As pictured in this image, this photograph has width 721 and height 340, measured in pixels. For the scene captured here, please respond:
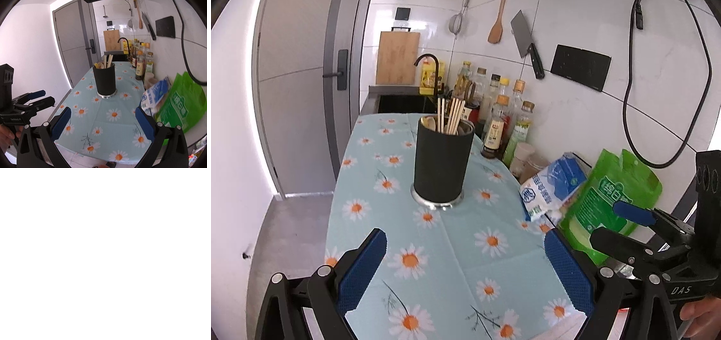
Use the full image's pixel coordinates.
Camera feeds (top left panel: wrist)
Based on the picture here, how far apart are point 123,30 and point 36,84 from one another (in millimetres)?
1762

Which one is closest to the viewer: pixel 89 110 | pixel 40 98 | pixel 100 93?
pixel 89 110

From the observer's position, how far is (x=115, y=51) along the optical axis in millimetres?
1237

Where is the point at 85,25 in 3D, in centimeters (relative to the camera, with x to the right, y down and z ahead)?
(-30.8, -107.6, 108.3)

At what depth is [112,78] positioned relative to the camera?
378mm

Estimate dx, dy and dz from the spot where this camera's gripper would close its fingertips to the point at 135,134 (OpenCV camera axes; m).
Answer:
(0.119, 0.139, 0.101)

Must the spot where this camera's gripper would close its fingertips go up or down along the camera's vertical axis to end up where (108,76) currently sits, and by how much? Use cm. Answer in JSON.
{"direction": "up", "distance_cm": 7.9}

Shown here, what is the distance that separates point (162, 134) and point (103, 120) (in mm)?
281

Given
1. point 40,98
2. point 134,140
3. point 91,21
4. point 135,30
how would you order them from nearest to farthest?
1. point 134,140
2. point 135,30
3. point 91,21
4. point 40,98

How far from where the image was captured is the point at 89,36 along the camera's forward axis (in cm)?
120.2

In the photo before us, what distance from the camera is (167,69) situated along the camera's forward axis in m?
0.253

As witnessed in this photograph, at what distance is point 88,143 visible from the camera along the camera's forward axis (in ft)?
0.741

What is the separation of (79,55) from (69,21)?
30.11 inches

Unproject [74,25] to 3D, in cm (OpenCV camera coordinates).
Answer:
(-53.2, -114.1, 110.4)

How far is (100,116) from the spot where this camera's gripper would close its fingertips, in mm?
218

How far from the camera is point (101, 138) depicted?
0.780ft

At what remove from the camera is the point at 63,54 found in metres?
1.519

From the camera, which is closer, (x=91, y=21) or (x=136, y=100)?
(x=136, y=100)

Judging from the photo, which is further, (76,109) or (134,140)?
(76,109)

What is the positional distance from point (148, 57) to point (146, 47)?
0.294 feet

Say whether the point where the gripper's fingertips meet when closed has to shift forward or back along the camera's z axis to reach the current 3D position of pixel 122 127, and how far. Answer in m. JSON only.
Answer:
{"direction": "forward", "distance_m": 0.136}

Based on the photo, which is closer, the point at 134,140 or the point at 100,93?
the point at 134,140

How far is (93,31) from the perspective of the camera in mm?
1134

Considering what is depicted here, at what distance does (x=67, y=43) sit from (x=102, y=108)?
5.126 ft

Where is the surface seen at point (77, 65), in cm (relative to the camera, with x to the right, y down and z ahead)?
(-53.4, -43.0, 161.5)

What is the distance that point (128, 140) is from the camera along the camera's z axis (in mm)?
216

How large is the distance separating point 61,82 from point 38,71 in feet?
2.331
